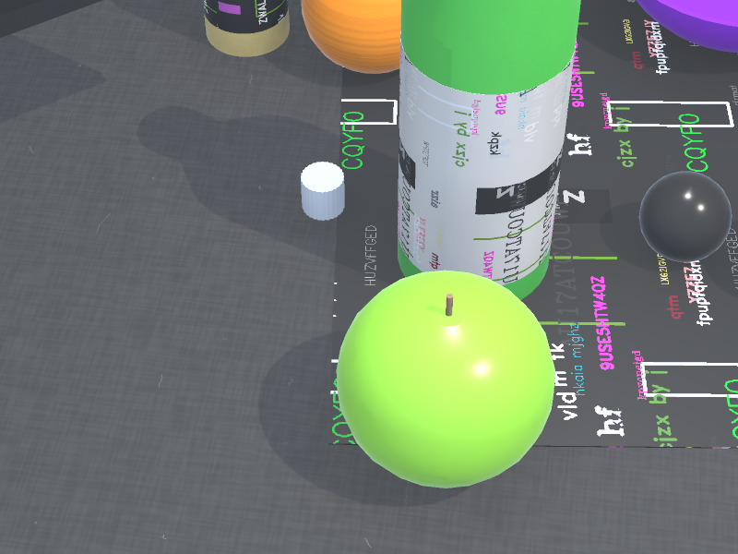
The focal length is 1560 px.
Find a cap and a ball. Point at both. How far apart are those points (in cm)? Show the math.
Cap: at (322, 190), depth ≈ 69.7 cm
Ball: at (685, 216), depth ≈ 66.4 cm
Offset across the image ≈ 15.6 cm
Depth offset = 69.7 - 66.4 = 3.3 cm
Distance = sqrt(offset across the image^2 + depth offset^2) = sqrt(15.6^2 + 3.3^2) = 15.9 cm
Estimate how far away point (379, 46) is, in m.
0.738
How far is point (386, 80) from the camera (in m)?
0.773
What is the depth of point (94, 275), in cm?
69.0
